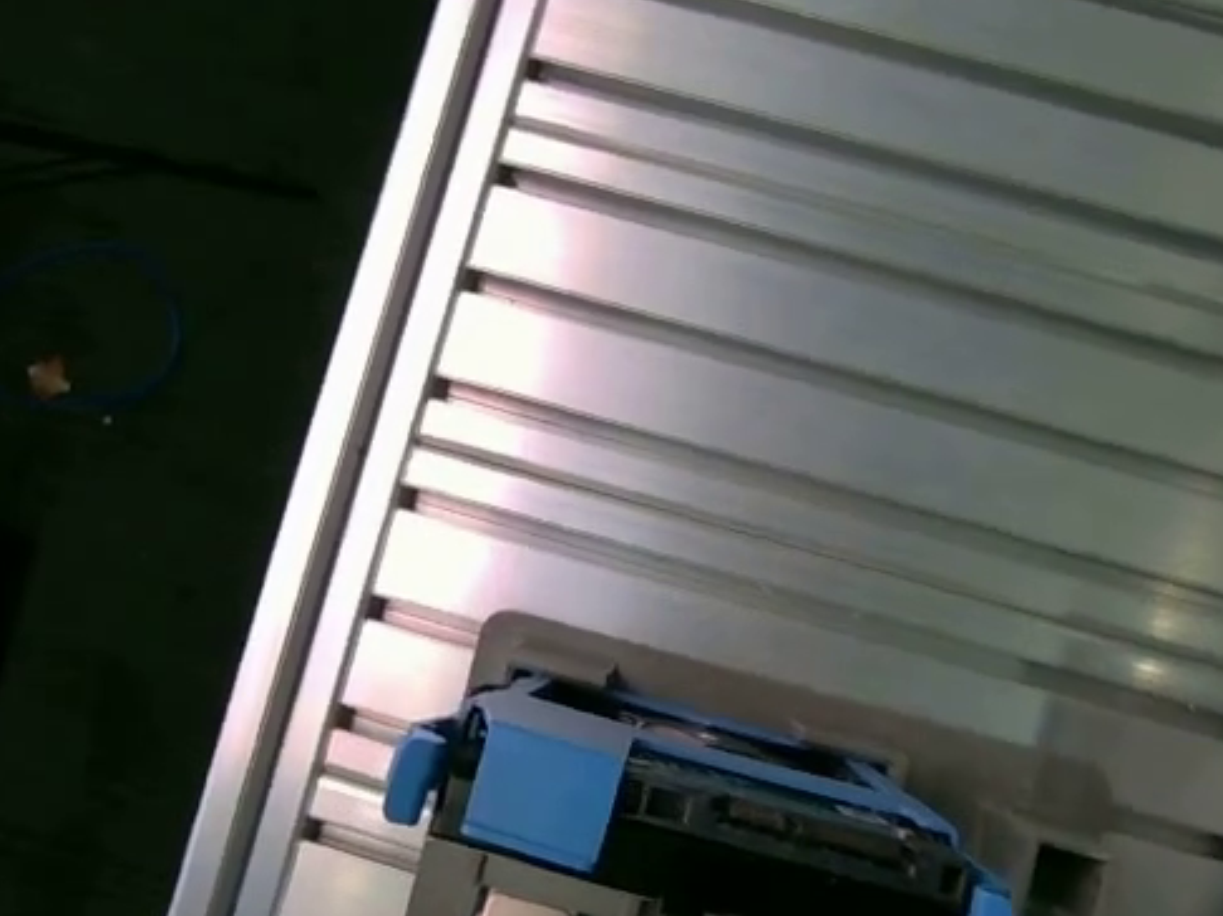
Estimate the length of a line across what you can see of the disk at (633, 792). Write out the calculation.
Actual size ≈ 11.2 cm
Opposite edges: (410, 730), (1011, 897)
Size in the image = √((1011 - 410)² + (897 - 730)²) = 624 px
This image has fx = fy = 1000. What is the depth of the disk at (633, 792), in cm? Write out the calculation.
Distance from the camera = focal length · actual size / size in the image = 1000 · 11.2 / 624 = 17.9 cm
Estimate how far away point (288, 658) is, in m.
0.347
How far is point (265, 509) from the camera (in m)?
1.159
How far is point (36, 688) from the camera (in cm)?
115.3
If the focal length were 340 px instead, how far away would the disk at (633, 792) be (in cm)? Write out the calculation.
Distance from the camera = focal length · actual size / size in the image = 340 · 11.2 / 624 = 6.1 cm
